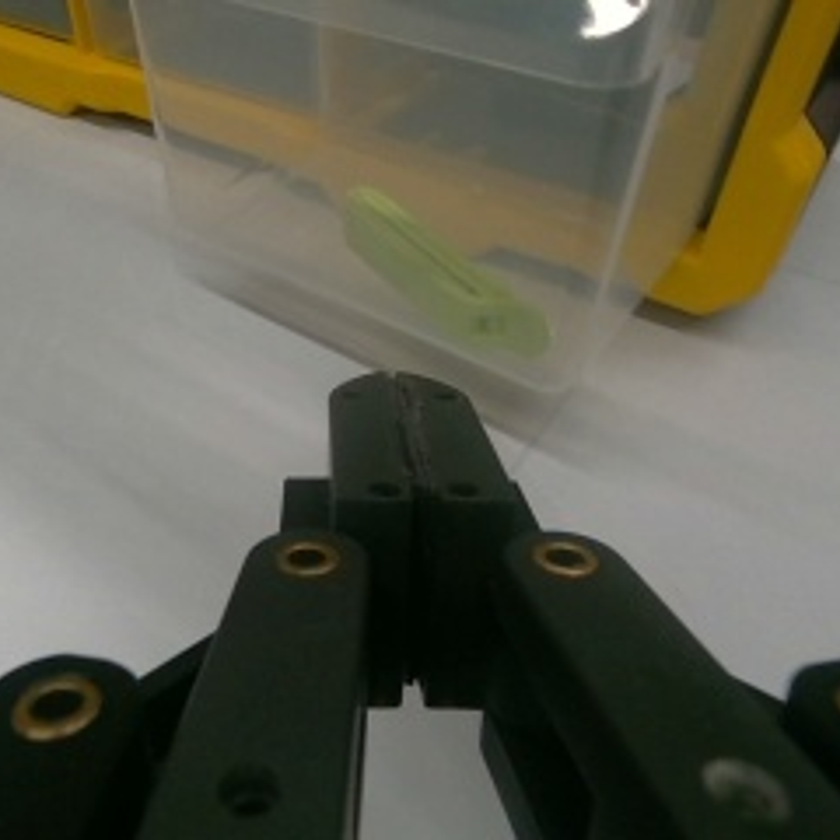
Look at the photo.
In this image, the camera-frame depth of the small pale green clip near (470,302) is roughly 150 millimeters.
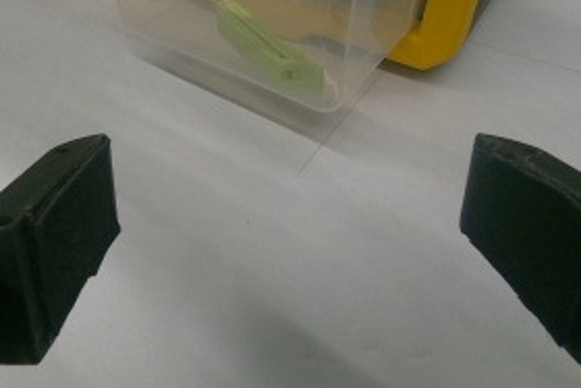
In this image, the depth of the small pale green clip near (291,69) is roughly 159 millimeters.
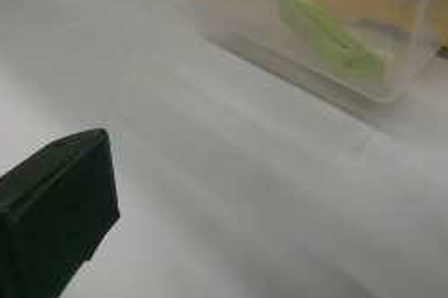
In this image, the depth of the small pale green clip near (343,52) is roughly 142 millimeters.
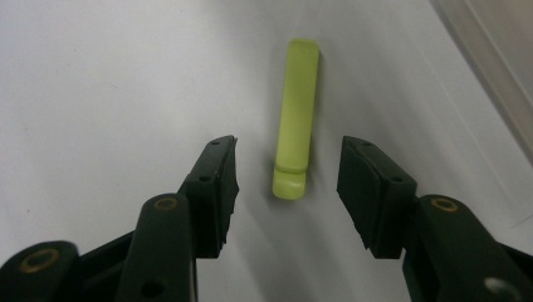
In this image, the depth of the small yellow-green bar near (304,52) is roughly 112 millimeters.
